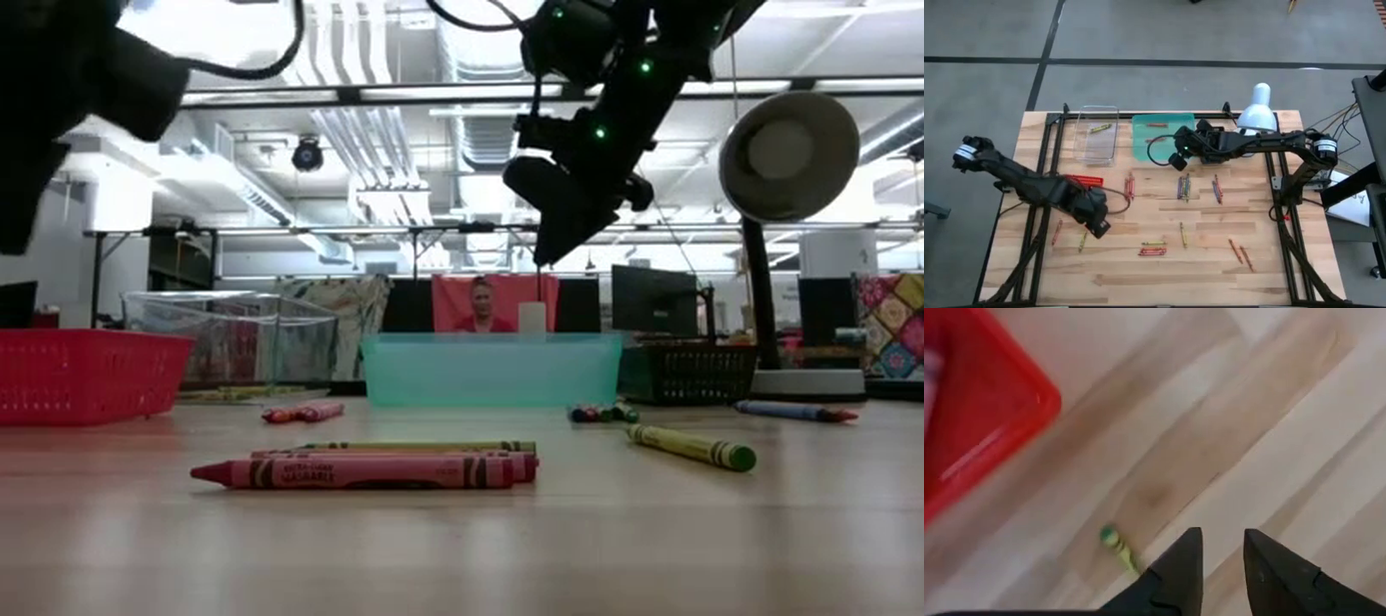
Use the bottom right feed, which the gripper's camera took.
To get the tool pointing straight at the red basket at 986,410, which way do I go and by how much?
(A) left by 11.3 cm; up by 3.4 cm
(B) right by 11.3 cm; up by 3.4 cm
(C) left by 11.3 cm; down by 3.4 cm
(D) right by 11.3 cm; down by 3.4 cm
A
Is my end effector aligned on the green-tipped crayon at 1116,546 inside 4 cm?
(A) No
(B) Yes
A
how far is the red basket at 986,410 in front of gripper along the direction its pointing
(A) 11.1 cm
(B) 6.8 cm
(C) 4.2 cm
B
